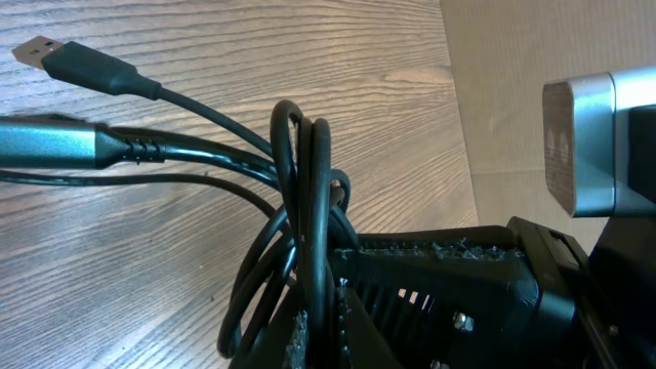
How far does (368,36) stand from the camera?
0.51 m

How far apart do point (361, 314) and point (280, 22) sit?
386 millimetres

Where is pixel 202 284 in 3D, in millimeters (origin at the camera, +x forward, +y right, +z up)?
(312, -119, -93)

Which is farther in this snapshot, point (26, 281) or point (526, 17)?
point (526, 17)

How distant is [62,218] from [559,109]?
0.30 metres

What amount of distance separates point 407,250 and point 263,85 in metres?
0.30

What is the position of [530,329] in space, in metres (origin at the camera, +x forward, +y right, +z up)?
(0.093, 0.057, -0.041)

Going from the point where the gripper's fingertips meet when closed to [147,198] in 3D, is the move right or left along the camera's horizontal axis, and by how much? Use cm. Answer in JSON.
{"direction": "left", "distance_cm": 15.3}

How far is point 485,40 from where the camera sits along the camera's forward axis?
64.6 cm

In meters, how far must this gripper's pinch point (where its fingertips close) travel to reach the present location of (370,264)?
0.03

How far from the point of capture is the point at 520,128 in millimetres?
651

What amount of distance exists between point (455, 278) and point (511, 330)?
0.02 m

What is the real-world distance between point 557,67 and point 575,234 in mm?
317

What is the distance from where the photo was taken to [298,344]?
2.65 inches

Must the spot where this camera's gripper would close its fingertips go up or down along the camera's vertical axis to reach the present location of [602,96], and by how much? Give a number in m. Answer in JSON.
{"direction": "up", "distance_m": 0.056}

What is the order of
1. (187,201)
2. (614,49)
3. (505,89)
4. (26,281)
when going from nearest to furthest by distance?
1. (26,281)
2. (187,201)
3. (614,49)
4. (505,89)

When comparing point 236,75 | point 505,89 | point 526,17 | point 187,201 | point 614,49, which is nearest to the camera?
point 187,201

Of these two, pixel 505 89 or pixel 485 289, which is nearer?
pixel 485 289

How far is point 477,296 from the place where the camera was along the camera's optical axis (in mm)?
99

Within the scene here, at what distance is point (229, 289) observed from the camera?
1.082 feet

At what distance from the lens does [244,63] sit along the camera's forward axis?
0.35 m

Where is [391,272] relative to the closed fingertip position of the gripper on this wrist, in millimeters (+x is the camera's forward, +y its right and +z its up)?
(23, 23, 3)

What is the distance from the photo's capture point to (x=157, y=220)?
0.28m

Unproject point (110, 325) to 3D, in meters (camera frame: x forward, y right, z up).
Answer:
(0.258, -0.171, -0.110)

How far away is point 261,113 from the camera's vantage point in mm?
365

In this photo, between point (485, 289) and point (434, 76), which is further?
point (434, 76)
